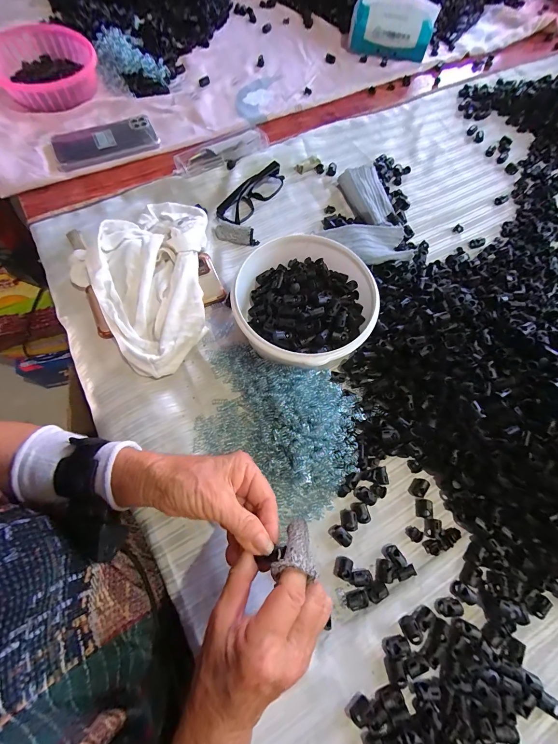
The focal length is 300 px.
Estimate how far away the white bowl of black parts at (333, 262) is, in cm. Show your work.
Edges: (230, 301), (379, 301)
Real span ≈ 18.3 cm
Span in pixels = 379 - 230 = 149 px
Distance from the camera = focal length × real span / span in pixels = 300 × 18.3 / 149 = 36.8 cm
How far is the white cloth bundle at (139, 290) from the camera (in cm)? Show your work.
Edges: (149, 204), (149, 377)
Real span ≈ 22.8 cm
Span in pixels = 377 - 204 = 173 px
Distance from the camera = focal length × real span / span in pixels = 300 × 22.8 / 173 = 39.5 cm
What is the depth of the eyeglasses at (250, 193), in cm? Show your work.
Edges: (218, 219), (279, 164)
Real span ≈ 13.0 cm
Span in pixels = √((279 - 218)² + (219 - 164)²) = 82 px
Distance from the camera = focal length × real span / span in pixels = 300 × 13.0 / 82 = 47.6 cm
